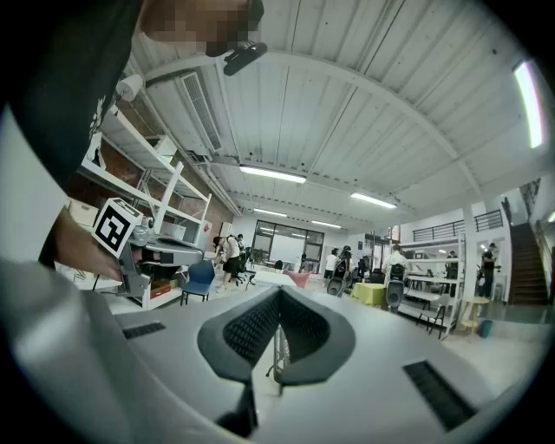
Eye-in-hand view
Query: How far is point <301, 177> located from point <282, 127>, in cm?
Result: 84.6 cm.
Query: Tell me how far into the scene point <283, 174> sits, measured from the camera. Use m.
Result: 2.138 m.
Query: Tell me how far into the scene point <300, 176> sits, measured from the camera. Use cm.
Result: 215.3 cm.
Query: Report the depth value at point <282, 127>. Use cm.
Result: 162.7 cm.
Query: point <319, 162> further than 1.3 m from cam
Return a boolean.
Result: True
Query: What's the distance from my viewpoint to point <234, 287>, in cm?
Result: 319.4 cm.
